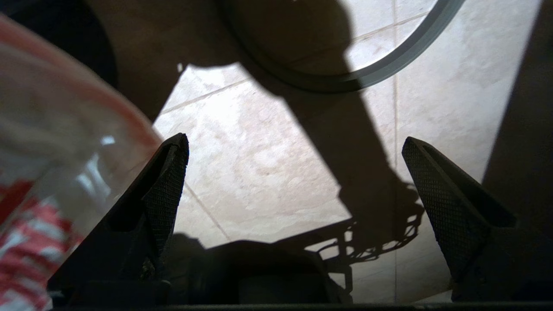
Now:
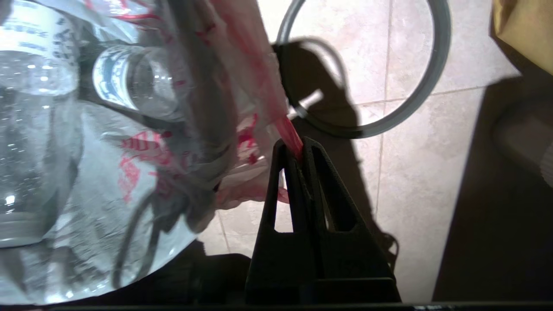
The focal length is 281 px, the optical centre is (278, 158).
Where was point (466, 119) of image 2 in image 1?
[518, 24]
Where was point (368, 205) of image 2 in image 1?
[386, 160]
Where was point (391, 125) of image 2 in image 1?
[407, 59]
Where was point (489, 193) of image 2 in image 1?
[541, 116]
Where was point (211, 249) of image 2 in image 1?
[208, 242]
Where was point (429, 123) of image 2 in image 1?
[462, 43]
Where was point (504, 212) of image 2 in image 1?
out of view
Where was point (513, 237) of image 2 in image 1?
out of view
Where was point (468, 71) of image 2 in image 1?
out of view
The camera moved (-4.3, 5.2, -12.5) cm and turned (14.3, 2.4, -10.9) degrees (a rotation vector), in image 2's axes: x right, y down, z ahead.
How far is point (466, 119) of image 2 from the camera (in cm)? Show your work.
Same point in image 1: (518, 24)
Lens distortion: small
Corrected for the turn = (518, 24) rotated by (-14.3, -2.4, 10.9) degrees = (497, 146)
Parallax in x = 497 - 466 = 31 px
Pixels from centre = 497 - 278 = 219 px
Depth = (focal length * move right - pixels from centre * move ahead) / parallax = (281 * (-4.3) - 219 * (-12.5)) / 31 = (-1208.3 - (-2737.5)) / 31 = 1529.2 / 31 = 49.3 cm
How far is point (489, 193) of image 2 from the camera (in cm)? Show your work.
Same point in image 1: (541, 116)
Lens distortion: small
Corrected for the turn = (541, 116) rotated by (-14.3, -2.4, 10.9) degrees = (520, 235)
Parallax in y = 235 - 193 = 42 px
Pixels from centre = 235 - 158 = 77 px
Depth = (focal length * move down - pixels from centre * move ahead) / parallax = (281 * 5.2 - 77 * (-12.5)) / 42 = (1461.2 - (-962.5)) / 42 = 2423.7 / 42 = 57.7 cm
